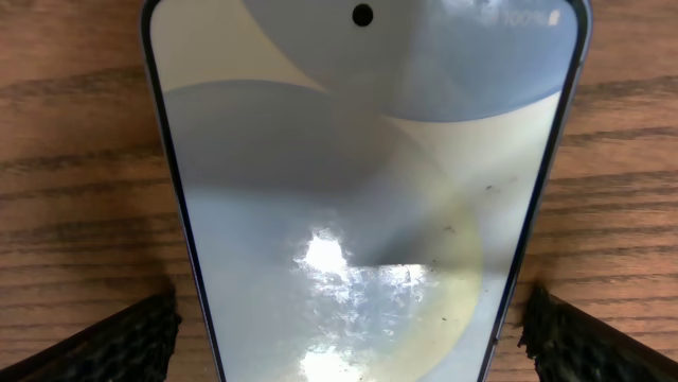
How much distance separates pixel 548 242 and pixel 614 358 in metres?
0.028

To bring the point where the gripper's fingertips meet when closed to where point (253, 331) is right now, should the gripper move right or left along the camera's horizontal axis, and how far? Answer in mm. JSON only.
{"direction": "left", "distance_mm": 22}

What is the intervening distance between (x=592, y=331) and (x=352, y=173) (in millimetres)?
61

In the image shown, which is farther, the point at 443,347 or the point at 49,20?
the point at 443,347

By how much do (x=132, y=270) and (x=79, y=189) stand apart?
24 mm

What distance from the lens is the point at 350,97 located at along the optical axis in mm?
62

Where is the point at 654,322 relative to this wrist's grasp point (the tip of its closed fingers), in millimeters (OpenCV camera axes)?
(91, 4, 3)

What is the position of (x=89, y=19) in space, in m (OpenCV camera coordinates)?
(-0.047, -0.032, 0.064)

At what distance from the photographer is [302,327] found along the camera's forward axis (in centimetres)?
8.8

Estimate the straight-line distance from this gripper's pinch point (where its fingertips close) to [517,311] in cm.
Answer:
5.1

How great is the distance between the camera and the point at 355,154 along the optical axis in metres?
0.067

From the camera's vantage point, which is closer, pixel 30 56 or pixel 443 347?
pixel 30 56

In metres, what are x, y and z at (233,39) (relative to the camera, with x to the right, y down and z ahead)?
(-0.019, -0.027, 0.062)

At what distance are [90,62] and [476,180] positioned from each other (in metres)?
0.080

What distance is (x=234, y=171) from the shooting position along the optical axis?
69 millimetres

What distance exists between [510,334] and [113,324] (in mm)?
103

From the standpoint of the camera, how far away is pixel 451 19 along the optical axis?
5.6 centimetres

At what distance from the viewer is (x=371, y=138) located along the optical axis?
0.065 metres

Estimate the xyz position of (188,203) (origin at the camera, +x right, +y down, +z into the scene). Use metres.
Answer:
(-0.032, 0.002, 0.072)

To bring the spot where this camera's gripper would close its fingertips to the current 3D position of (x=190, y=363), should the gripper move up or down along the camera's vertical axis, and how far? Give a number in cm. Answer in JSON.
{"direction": "down", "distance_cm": 2.0}

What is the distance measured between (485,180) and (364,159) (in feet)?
0.081

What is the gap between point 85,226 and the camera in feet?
0.275

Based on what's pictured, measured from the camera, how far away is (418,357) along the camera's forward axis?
0.093 metres

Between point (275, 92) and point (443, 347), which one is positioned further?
point (443, 347)

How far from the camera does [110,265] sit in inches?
3.51
